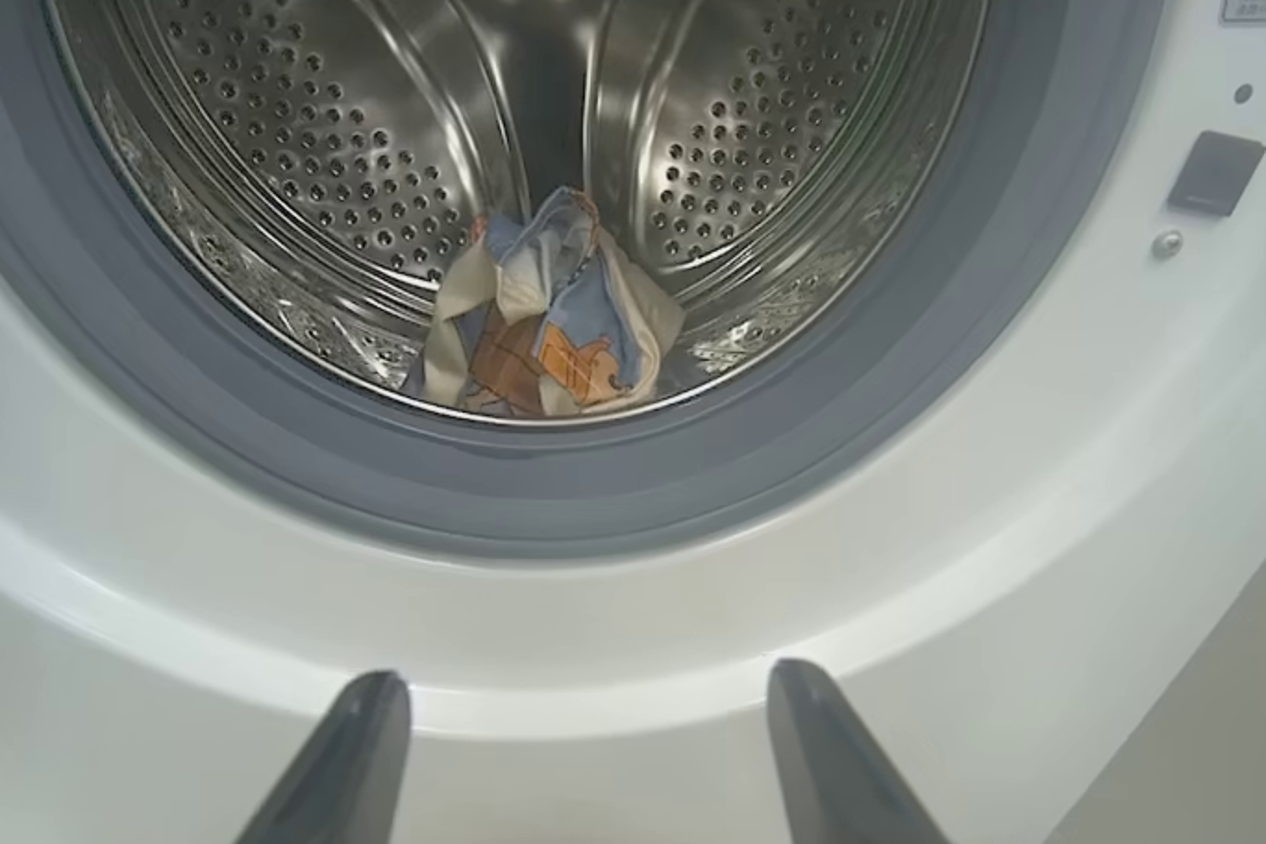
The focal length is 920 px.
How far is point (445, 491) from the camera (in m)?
0.32
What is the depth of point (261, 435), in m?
0.30
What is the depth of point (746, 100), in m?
0.53
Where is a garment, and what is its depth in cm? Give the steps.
Location: (552, 330)
Endpoints: (445, 278), (664, 349)
Span in the image = √((664 − 445)² + (349 − 278)²) = 230 px
Real span ≈ 10.3 cm
Depth = focal length × real span ÷ span in the image = 920 × 10.3 ÷ 230 = 41.2 cm
